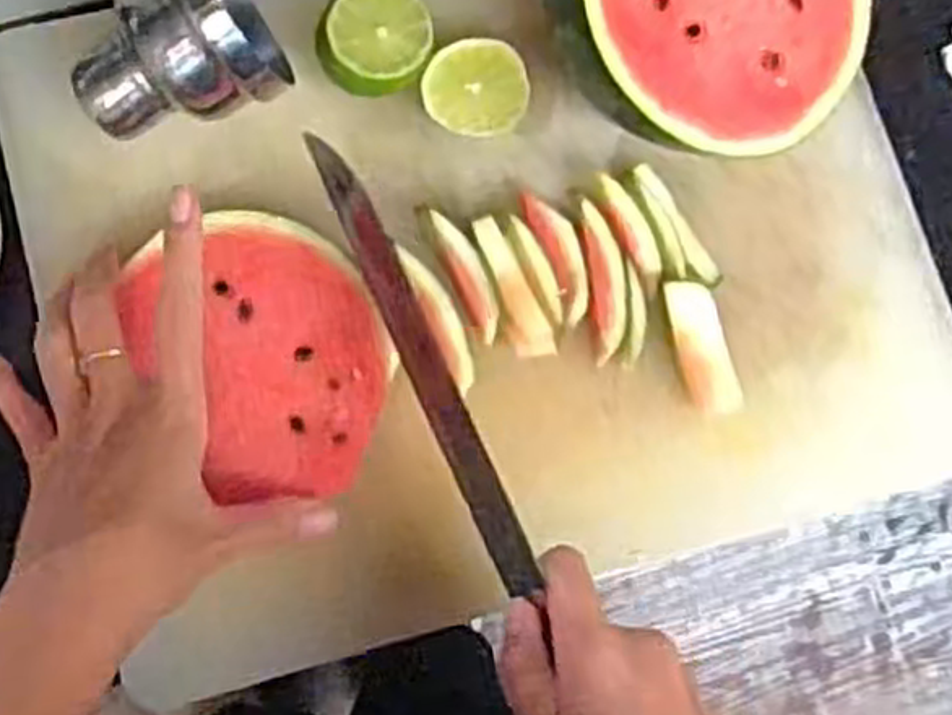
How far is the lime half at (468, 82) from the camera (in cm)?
51.3
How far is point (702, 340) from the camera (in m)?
0.50
